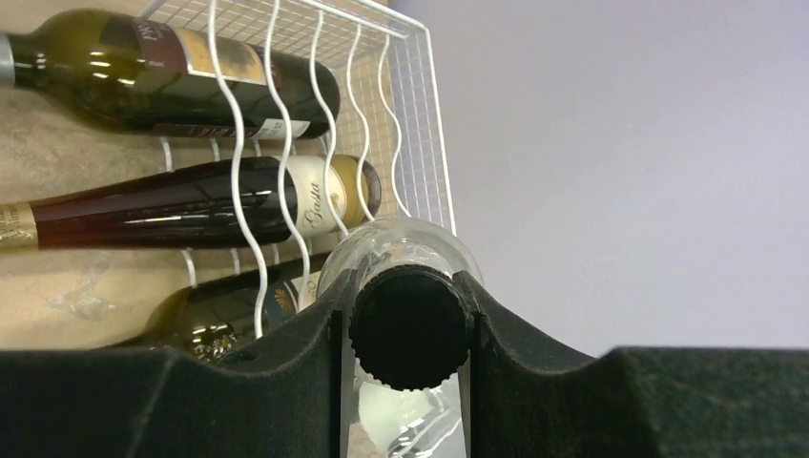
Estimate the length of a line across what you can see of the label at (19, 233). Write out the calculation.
Real span ≈ 2.6 cm
Endpoints: (19, 202), (19, 250)
Span in the image = 250 - 202 = 48 px
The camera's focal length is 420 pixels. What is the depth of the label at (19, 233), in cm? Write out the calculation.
Depth = focal length * real span / span in the image = 420 * 2.6 / 48 = 22.8 cm
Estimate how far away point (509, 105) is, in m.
0.515
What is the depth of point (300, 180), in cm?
33.6
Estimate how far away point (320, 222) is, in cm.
35.8
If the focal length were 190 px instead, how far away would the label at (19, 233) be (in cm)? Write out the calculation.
Depth = focal length * real span / span in the image = 190 * 2.6 / 48 = 10.3 cm
